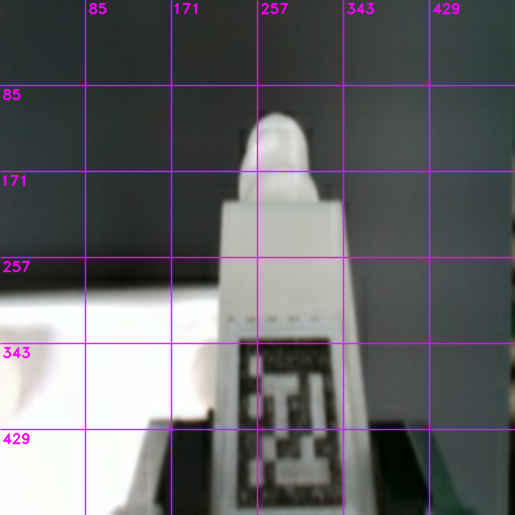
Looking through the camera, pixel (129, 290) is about 20.2 centimeters away.
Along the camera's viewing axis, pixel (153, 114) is 20.6 centimeters out.
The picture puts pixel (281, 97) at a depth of 21.8 centimeters.
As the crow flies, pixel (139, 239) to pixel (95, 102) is 4.9 centimeters.
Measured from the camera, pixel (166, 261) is 20.6 centimeters away.
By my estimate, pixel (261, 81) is 21.6 centimeters from the camera.
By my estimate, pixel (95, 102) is 20.1 centimeters from the camera.
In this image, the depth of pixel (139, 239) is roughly 20.3 centimeters.
